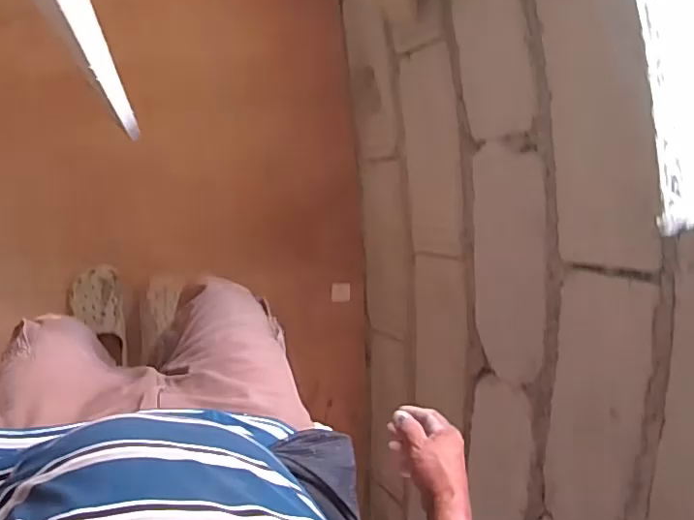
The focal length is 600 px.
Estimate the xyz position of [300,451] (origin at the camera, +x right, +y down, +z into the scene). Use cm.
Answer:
(-4.1, 19.2, 58.0)

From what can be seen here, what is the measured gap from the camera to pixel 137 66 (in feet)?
4.116

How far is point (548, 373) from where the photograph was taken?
0.912m

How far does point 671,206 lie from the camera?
66.9 centimetres

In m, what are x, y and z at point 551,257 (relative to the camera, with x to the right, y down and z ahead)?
(0.317, 0.000, 0.884)

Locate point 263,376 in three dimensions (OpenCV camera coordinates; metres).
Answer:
(-0.091, 0.132, 0.662)

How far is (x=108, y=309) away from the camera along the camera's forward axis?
3.891 feet

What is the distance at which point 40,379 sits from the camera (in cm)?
62.1

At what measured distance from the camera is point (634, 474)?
2.388ft

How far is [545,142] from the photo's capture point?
866 mm

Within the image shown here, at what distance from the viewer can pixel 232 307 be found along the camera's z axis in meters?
0.783

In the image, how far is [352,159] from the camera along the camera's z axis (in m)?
1.448
